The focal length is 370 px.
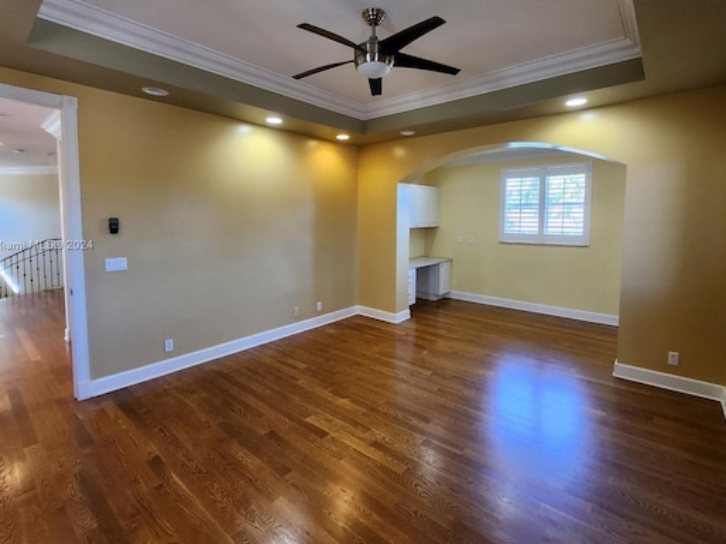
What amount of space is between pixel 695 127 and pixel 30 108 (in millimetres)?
6049

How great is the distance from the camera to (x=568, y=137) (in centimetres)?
365

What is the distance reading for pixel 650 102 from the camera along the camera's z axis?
3242mm

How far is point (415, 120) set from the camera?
4.19 m

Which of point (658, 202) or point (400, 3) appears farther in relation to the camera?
point (658, 202)

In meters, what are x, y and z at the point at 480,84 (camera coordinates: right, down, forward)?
(1.18, -1.89, 3.58)

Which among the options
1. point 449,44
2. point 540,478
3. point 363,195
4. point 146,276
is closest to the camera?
point 540,478

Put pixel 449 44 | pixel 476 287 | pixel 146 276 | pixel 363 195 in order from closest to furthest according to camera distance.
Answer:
1. pixel 449 44
2. pixel 146 276
3. pixel 363 195
4. pixel 476 287

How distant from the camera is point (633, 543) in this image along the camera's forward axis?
190 cm

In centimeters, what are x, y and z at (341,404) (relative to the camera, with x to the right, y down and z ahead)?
(-19, 111, 323)

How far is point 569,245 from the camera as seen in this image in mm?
5656

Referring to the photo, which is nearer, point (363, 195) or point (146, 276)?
point (146, 276)

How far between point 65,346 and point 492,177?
259 inches

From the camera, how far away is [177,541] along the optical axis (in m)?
1.92

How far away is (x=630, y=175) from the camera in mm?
3427

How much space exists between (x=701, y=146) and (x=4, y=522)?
540 centimetres

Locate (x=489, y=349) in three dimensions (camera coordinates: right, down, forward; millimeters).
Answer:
(1498, 901, 4465)

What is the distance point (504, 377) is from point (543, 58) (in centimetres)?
295

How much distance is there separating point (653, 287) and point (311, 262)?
383 centimetres

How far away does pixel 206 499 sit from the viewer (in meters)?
2.19

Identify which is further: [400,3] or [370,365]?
[370,365]

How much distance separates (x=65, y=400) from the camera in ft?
10.7

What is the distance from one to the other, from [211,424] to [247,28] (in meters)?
3.00
